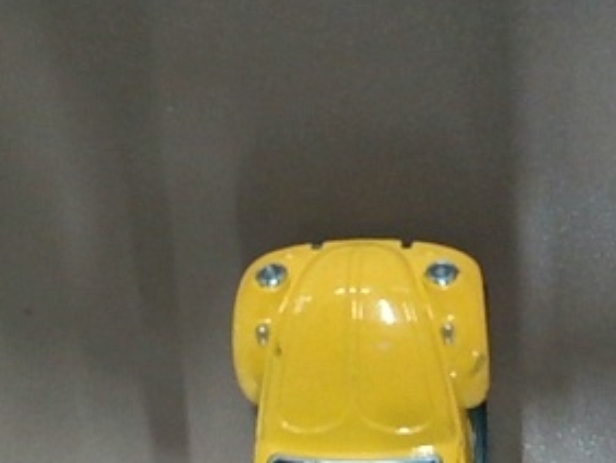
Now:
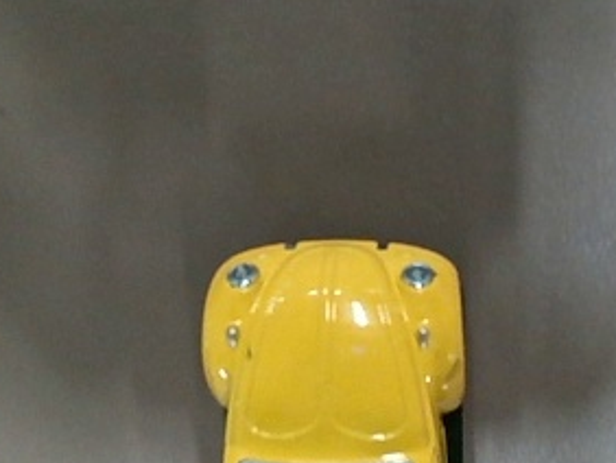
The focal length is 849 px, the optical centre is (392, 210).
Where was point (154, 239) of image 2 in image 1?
[173, 435]
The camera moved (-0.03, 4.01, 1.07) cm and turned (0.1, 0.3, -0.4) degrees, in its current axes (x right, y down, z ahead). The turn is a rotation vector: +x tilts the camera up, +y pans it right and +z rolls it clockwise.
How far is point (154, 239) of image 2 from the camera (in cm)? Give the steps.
Match in image 1: (173, 435)
Lens distortion: small
Without the rotation = (173, 435) rotated by (-0.1, -0.3, 0.4) degrees = (167, 435)
Disparity in y = 435 - 239 = 196 px
Pixels from centre = 435 - 210 = 225 px
Depth = (focal length * move down - pixels from centre * move ahead) / disparity = (849 * 4.01 - 225 * 1.07) / 196 = (3404.49 - 240.75) / 196 = 3163.74 / 196 = 16.1 cm
